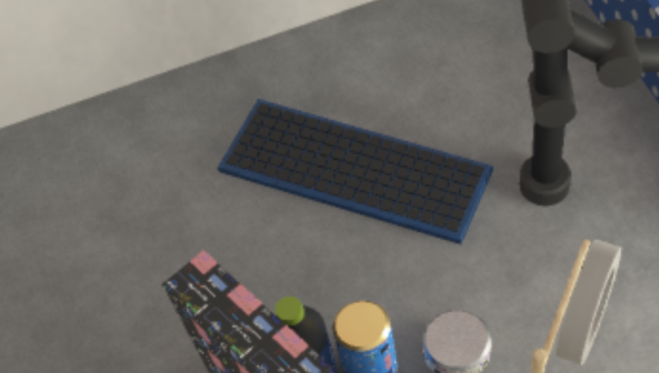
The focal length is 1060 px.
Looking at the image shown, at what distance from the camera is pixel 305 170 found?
4.868 ft

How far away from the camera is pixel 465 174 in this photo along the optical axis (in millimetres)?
1448

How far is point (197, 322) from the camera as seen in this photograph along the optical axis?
1.073m

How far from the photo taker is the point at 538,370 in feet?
2.672

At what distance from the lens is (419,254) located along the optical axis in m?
1.403

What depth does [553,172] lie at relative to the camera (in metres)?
1.381

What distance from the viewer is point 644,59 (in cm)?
119.1

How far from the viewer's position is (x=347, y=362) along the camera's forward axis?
1.240 m

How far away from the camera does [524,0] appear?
1.180m
